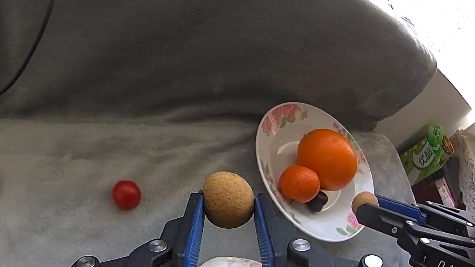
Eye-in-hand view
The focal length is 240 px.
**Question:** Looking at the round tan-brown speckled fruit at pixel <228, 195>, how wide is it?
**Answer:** 24 mm

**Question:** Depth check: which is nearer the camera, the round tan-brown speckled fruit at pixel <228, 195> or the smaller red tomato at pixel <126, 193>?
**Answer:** the round tan-brown speckled fruit

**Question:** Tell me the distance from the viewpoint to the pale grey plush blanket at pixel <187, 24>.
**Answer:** 186 mm

